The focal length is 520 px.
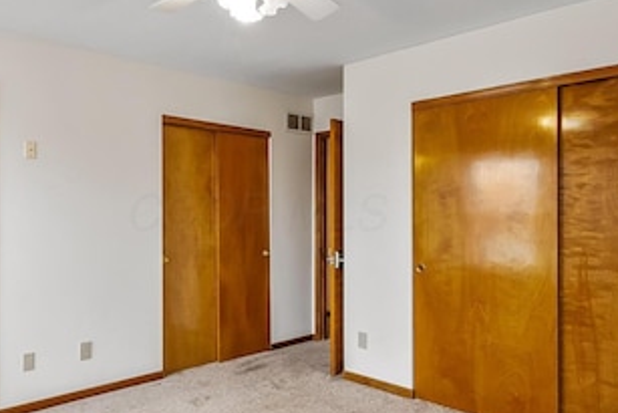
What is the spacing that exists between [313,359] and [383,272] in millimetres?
1157

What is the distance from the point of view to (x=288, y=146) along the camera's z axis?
16.5 feet

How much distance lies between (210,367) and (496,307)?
226cm

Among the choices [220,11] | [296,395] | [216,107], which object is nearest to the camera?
[220,11]

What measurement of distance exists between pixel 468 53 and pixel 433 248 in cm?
128

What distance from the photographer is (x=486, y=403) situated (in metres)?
3.39

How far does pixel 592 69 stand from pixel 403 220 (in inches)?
56.5

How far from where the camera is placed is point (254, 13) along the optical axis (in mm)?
1943

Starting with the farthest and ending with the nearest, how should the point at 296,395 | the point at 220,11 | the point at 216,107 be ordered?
the point at 216,107 → the point at 296,395 → the point at 220,11

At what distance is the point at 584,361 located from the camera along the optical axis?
3066 millimetres

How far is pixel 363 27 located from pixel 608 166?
157cm

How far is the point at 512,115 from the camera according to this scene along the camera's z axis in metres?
3.29

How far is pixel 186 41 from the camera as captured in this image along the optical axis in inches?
134

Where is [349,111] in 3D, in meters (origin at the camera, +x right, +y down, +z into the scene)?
(0.29, -0.73, 4.11)

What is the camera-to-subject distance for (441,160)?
3571mm

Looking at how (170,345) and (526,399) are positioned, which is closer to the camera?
(526,399)

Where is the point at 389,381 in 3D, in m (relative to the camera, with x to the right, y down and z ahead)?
(0.55, 1.26, 3.83)

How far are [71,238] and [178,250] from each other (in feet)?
3.02

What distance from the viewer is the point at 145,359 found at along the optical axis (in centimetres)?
384

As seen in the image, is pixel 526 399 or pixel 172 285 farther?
pixel 172 285

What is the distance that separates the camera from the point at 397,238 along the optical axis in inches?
150

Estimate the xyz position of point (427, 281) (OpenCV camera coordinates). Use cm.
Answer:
(78, 51, 365)
